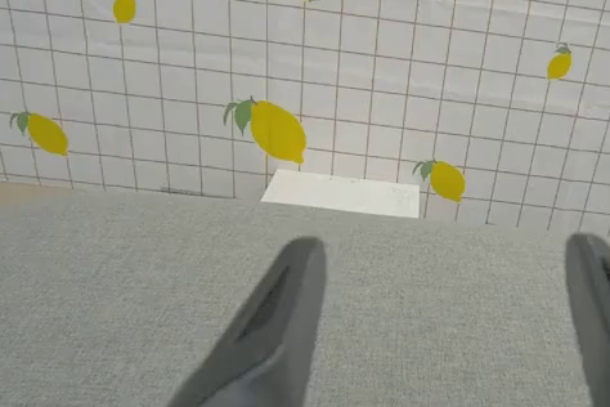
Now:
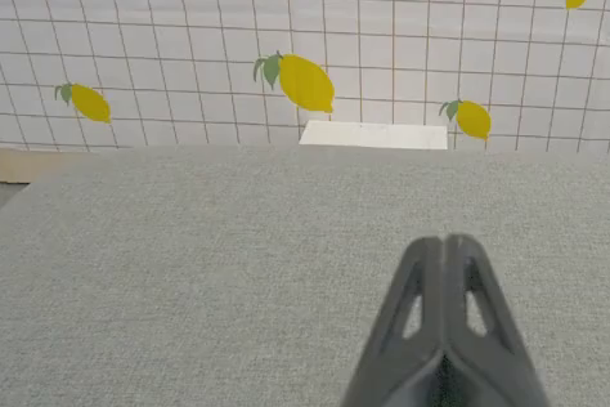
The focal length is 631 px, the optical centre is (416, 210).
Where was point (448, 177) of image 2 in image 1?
[425, 252]
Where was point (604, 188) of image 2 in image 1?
hidden
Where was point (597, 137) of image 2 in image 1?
[571, 208]
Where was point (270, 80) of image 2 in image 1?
[241, 125]
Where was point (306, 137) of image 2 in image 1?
[272, 189]
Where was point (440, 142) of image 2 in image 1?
[412, 201]
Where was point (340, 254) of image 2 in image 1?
hidden
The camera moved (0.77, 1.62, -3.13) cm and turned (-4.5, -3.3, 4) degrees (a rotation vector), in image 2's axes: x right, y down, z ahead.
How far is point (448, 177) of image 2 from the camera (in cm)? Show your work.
In image 1: (425, 252)
Lens distortion: small
Without the rotation = (425, 252) rotated by (4.5, 3.3, -4) degrees = (463, 200)
Parallax in y = 200 - 177 = 23 px
Pixels from centre = 200 - 210 = -10 px
Depth = (focal length × move down - pixels from centre × move ahead) / parallax = (631 × 1.62 - (-10) × (-3.13)) / 23 = (1022.22 - 31.3) / 23 = 990.92 / 23 = 43.1 cm
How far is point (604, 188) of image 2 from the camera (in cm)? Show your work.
In image 1: hidden, so can't triangulate
Depth ≈ 41.7 cm
